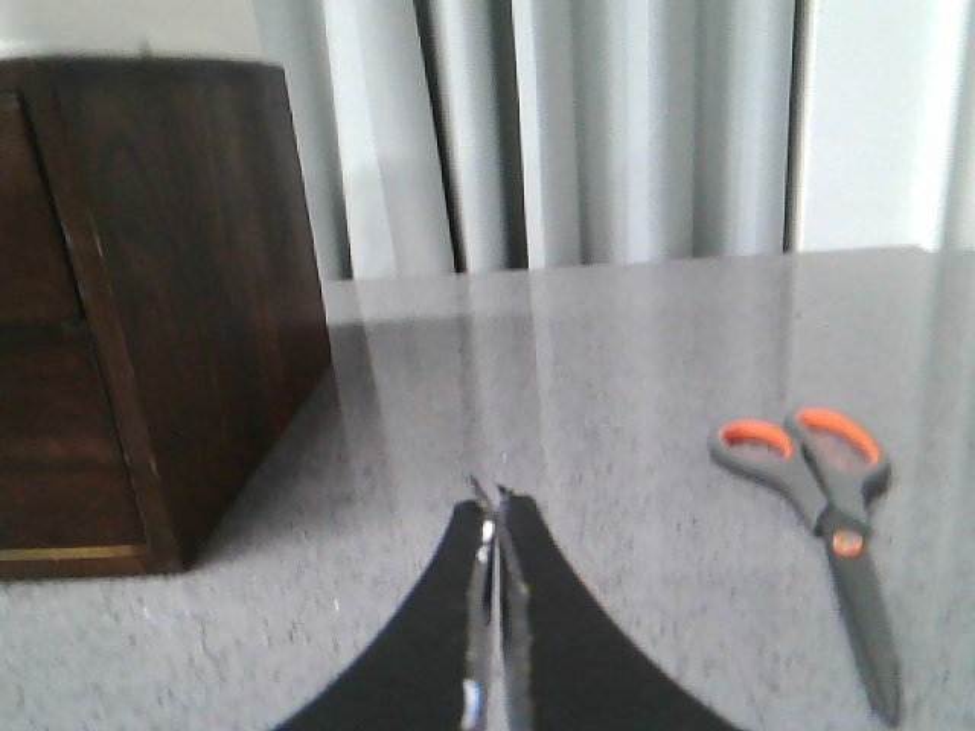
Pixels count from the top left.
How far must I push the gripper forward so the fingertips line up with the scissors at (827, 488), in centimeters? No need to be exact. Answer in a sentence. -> The approach-axis offset between the TCP and the scissors at (827, 488) is 19cm.
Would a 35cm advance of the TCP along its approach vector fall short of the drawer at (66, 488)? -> No.
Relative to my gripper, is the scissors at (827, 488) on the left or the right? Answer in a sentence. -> The scissors at (827, 488) lies to the gripper's right.
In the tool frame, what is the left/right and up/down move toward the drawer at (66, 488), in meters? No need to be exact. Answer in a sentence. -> To line the gripper up with the drawer at (66, 488) in its own frame, it should move 0.18m to the left and 0.09m down.
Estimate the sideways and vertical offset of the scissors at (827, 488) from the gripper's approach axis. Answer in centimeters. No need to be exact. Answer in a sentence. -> The alignment correction needed for the scissors at (827, 488) in the gripper frame is 15cm to the right and 10cm down.
